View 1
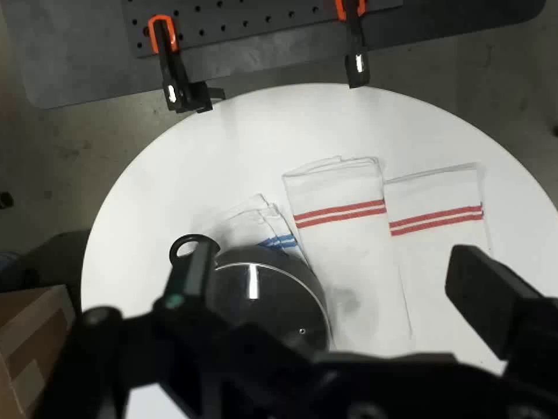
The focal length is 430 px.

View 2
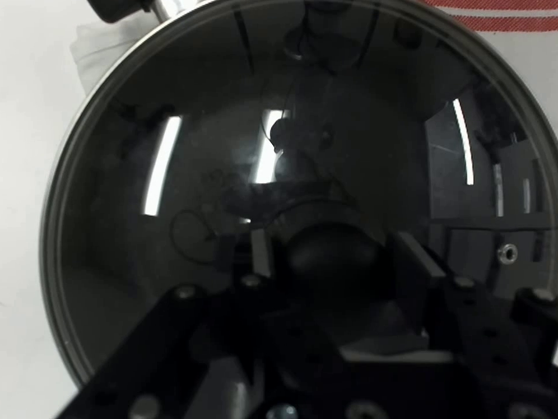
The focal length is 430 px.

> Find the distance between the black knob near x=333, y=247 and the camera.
157 millimeters
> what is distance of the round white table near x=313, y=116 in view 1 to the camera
690 millimeters
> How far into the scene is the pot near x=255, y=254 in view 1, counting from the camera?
693 millimeters
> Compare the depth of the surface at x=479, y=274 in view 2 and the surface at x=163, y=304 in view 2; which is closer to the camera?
the surface at x=163, y=304 in view 2
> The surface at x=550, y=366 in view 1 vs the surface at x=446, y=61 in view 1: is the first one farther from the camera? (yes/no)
no
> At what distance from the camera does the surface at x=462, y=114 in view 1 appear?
1407 millimeters
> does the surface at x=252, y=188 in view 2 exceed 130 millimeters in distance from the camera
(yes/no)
yes
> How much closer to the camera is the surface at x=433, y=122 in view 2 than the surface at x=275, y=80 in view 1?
982 millimeters
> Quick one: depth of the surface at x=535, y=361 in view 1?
92 millimeters
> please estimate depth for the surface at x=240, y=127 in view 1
708 millimeters
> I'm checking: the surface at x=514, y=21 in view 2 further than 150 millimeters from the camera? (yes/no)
yes
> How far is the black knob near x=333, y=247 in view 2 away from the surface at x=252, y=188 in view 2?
68 millimeters
